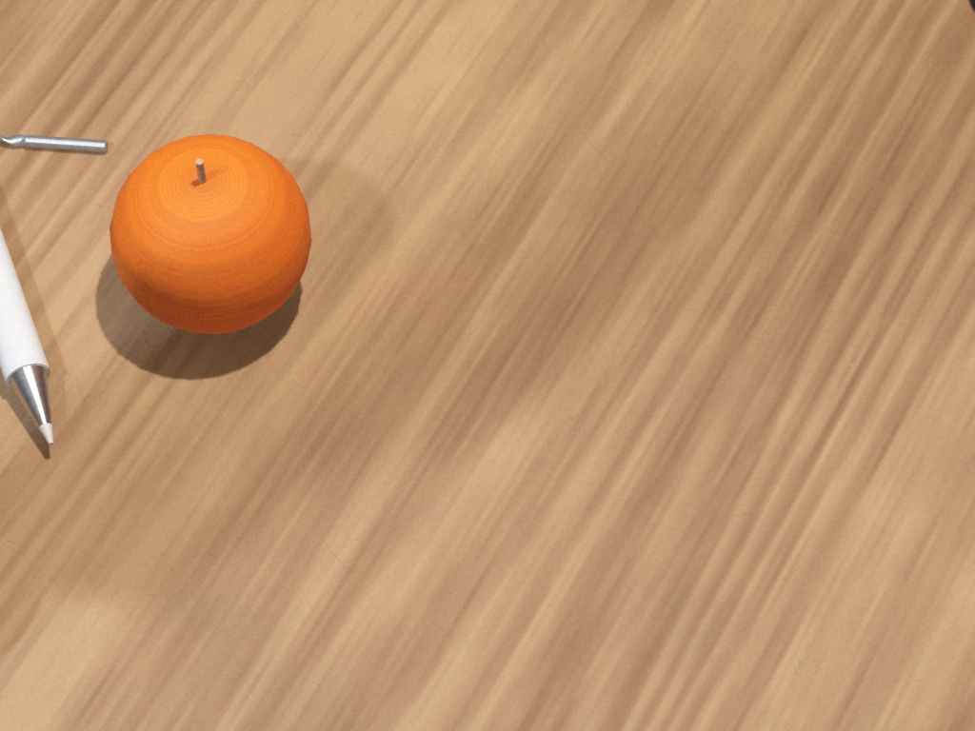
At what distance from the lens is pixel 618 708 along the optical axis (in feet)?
2.84

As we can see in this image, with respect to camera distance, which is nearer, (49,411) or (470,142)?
(49,411)

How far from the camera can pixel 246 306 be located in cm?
90.6

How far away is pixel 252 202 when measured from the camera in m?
0.90

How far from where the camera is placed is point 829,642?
878 mm

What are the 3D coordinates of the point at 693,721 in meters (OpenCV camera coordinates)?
(0.062, 0.108, 0.864)

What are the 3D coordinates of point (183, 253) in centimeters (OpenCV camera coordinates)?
(-9.5, -3.5, 89.3)

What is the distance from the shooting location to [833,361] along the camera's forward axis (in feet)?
3.06

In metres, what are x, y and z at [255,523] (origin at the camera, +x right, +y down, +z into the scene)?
(-0.073, 0.050, 0.901)

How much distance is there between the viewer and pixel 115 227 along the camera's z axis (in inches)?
35.81

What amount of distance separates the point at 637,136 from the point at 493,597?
0.605ft

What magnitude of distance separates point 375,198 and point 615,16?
0.11 metres

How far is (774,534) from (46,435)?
9.19 inches

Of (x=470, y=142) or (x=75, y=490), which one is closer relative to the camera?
(x=75, y=490)

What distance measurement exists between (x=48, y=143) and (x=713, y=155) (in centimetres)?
22.8

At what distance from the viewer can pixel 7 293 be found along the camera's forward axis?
0.93 m

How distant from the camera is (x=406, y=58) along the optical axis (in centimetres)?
99.9

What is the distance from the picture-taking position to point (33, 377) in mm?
915

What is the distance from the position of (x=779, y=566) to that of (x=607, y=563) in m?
0.05
